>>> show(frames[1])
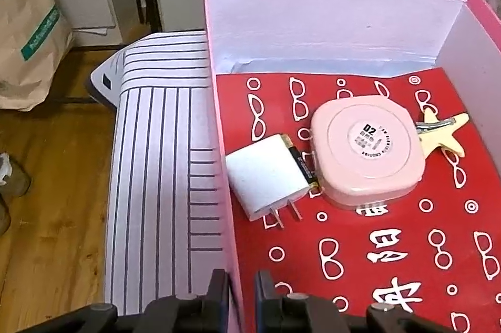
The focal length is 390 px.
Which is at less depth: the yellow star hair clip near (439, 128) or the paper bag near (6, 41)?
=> the yellow star hair clip
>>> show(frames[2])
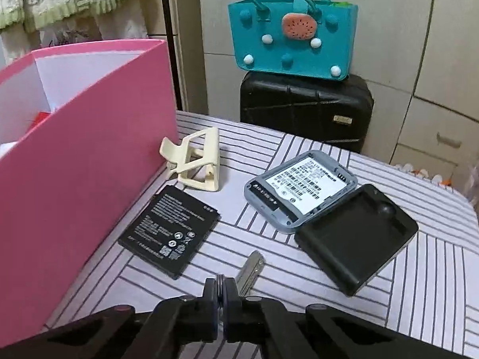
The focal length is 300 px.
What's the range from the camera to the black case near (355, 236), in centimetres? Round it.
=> 20 cm
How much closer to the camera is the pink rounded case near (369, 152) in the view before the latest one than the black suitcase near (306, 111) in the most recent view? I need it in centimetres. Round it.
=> 46 cm
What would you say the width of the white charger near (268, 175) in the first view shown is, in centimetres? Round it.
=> 4 cm
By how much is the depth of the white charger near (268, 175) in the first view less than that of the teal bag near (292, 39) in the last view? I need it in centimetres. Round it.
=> 37 cm
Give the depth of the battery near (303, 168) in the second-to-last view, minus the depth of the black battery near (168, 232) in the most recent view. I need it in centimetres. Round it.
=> 5 cm
